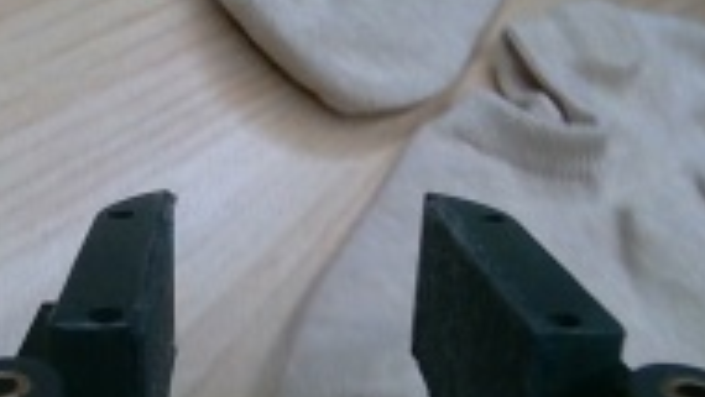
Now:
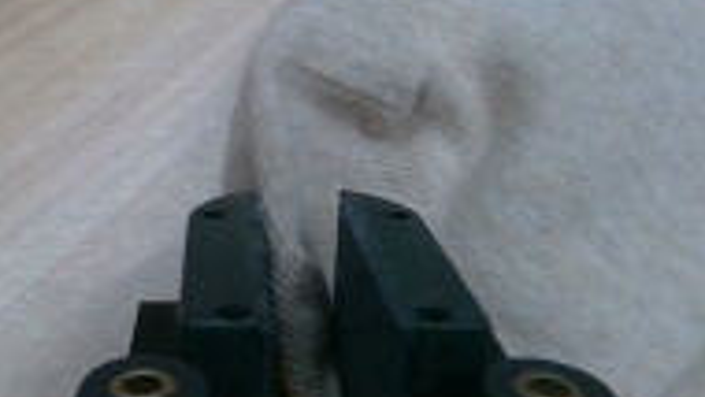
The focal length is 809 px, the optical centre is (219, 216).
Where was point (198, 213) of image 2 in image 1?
on the gripper
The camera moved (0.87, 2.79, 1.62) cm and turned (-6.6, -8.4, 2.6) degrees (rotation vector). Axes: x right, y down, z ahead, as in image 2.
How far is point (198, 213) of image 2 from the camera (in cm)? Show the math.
Match in image 1: it moves with the camera, so can't triangulate
Depth by eye ≈ 9.7 cm
